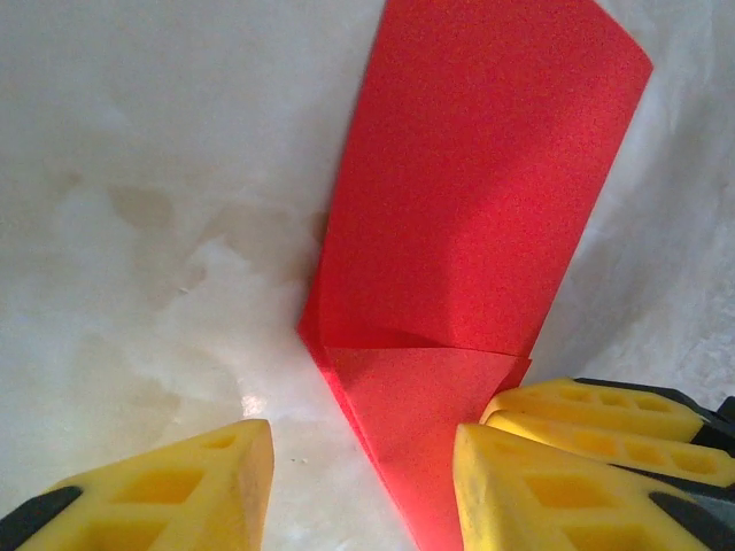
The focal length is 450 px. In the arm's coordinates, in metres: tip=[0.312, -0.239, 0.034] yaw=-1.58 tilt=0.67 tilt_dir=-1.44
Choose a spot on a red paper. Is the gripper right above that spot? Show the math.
Red paper: at (496, 106)
Where the gripper would land: (313, 398)
Gap right in the picture ≈ 0.055 m
Gap up in the picture ≈ 0.067 m
Picture right, in the arm's axes = (cos(yaw), sin(yaw)) = (cos(-1.58), sin(-1.58)) = (-0.009, -1.000)
Picture up, in the arm's axes = (-sin(yaw), cos(yaw)) = (1.000, -0.009)
Move = gap right × picture right + gap up × picture up = 0.055 × (-0.009, -1.000) + 0.067 × (1.000, -0.009) = (0.067, -0.056) m
New position = tip + move = (0.312, -0.239) + (0.067, -0.056) = (0.379, -0.295) m
Distance to move = √(0.067² + (-0.056)²) = 0.087 m
Lined up (within 0.02 m)? 0.087 ≥ 0.02, so no
